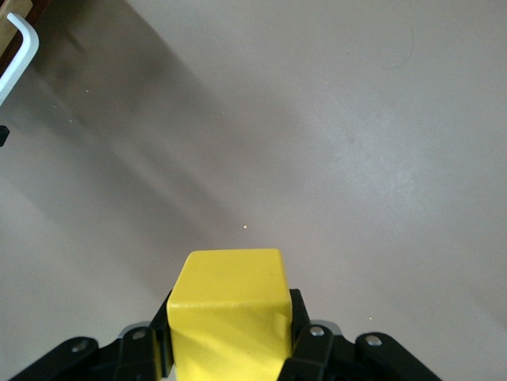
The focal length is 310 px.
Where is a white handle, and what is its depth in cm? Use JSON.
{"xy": [28, 48], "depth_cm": 31.0}
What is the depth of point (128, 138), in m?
0.47
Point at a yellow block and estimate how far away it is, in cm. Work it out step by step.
Location: (230, 305)
Edges: (168, 315), (291, 315)
Size in the image = 291 − 168 = 123 px
True size ≈ 4.8 cm
Depth = focal length × true size ÷ size in the image = 310 × 4.8 ÷ 123 = 12.1 cm
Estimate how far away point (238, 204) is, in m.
0.47
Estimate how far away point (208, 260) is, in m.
0.15
